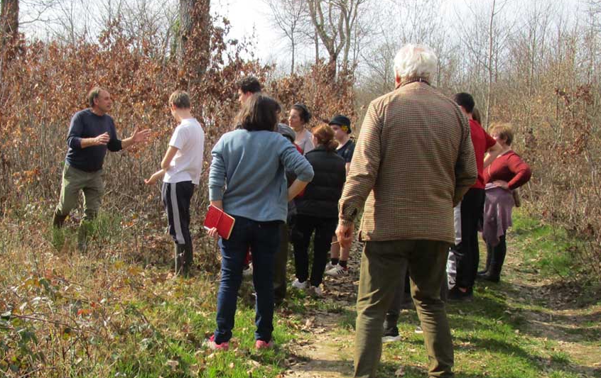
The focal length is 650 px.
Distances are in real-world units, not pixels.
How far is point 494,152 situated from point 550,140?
7451 mm

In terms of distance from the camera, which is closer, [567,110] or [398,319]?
[398,319]

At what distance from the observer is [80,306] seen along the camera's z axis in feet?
13.9

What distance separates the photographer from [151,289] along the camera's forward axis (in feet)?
20.2

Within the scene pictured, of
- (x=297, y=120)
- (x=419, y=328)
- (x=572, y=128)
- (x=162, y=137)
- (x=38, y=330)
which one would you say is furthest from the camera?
(x=572, y=128)

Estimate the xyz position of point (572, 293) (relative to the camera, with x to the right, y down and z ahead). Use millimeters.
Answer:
(3345, 1287, 7954)

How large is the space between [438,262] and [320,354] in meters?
1.74

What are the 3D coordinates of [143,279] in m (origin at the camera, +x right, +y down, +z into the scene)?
(-1.55, 0.90, 6.39)

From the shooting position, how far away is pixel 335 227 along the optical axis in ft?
24.3

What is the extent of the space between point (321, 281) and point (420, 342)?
6.27 feet

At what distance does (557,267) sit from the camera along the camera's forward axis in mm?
9213

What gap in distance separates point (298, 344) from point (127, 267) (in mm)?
1780

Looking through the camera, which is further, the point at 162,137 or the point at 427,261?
the point at 162,137

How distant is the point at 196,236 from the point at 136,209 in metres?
1.30

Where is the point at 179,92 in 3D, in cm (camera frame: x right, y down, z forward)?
(-128, -102, 687)

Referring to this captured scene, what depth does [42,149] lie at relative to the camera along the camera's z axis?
30.1ft

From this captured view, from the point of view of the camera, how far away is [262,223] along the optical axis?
16.3ft

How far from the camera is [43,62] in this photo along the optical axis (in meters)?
10.1

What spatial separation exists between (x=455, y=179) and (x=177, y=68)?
565cm

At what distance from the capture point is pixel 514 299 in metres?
7.74

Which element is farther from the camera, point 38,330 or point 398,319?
point 398,319

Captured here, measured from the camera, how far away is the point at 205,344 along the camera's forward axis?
5.22m

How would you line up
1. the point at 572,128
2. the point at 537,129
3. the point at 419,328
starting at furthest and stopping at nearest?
the point at 537,129
the point at 572,128
the point at 419,328
